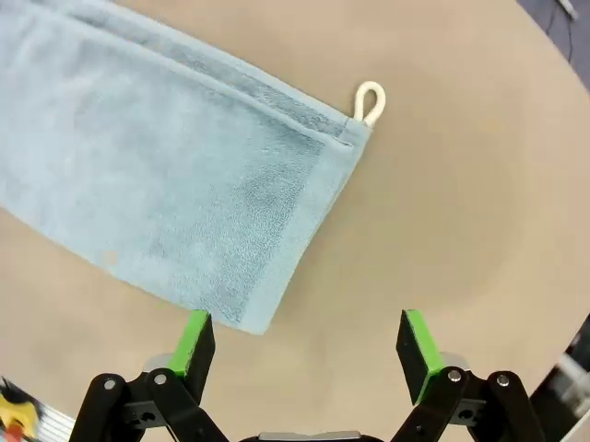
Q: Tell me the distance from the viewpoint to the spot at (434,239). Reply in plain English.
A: In this image, the depth of the spot at (434,239) is roughly 10 in.
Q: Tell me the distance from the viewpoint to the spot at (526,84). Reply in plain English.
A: Measured from the camera, the spot at (526,84) is 9 in away.
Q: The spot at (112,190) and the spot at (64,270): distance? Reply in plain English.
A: The actual distance between the spot at (112,190) and the spot at (64,270) is close to 3 in.
